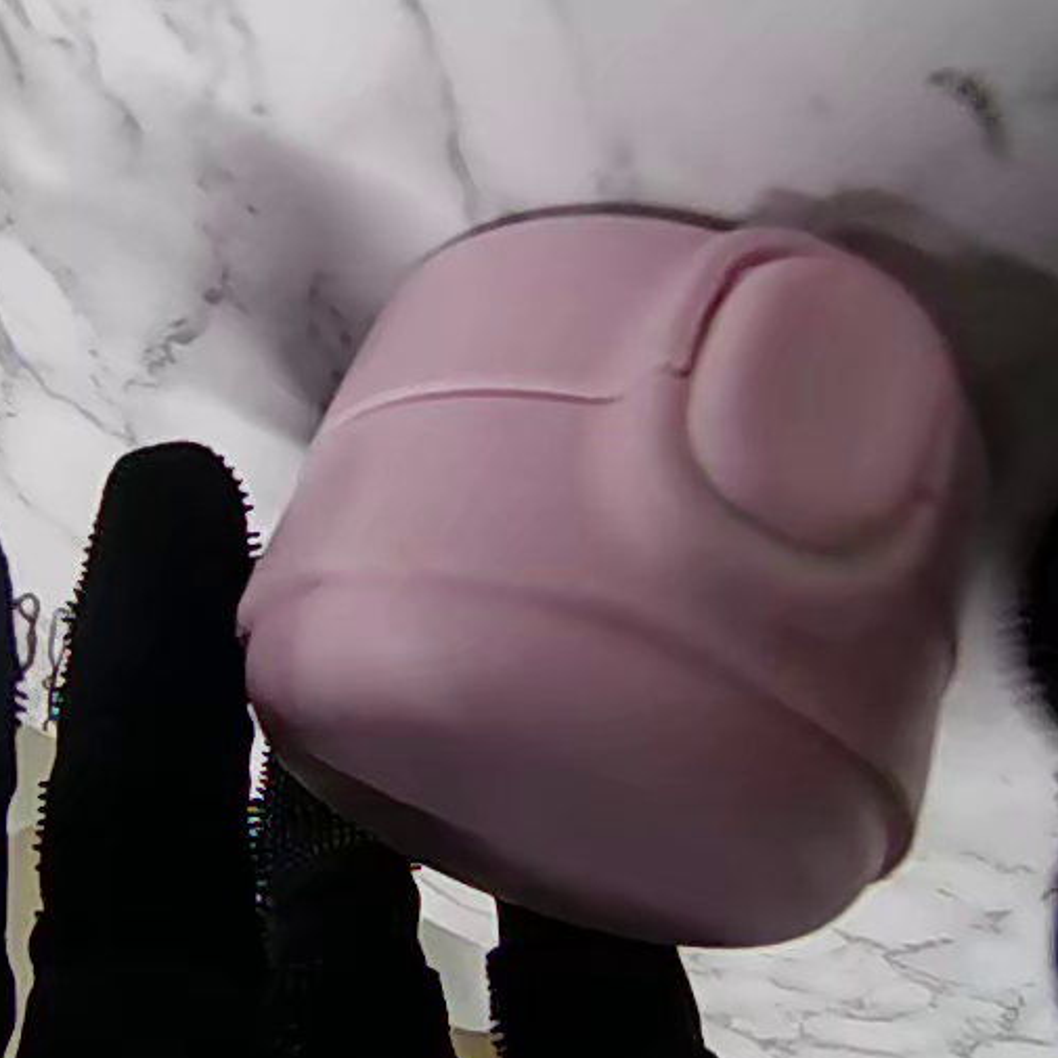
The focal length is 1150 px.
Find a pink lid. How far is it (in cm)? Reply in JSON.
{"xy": [621, 570], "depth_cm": 7.9}
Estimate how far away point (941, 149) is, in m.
0.083
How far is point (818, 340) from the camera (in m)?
0.084
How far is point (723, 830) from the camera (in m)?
0.076
